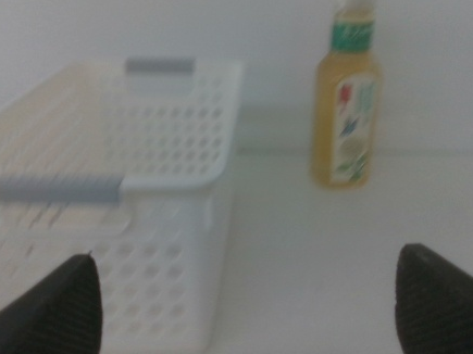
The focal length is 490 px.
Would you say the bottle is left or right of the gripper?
Right

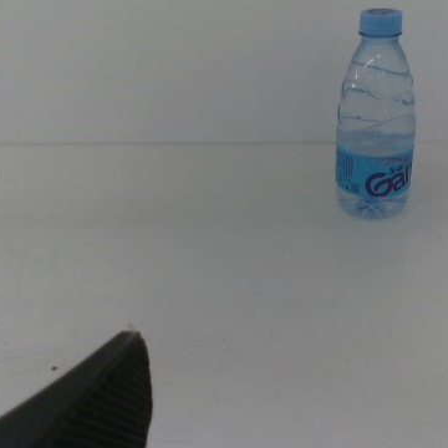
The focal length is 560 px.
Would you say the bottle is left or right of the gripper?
Right

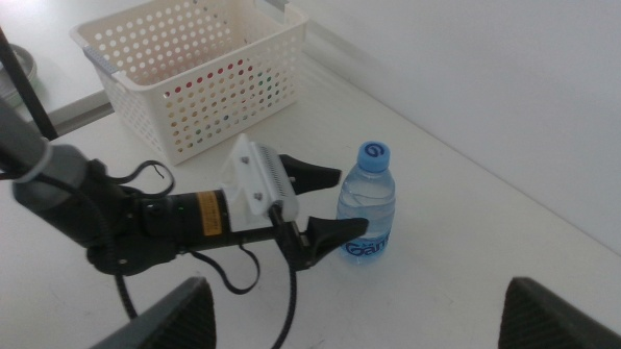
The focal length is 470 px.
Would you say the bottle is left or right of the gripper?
Right

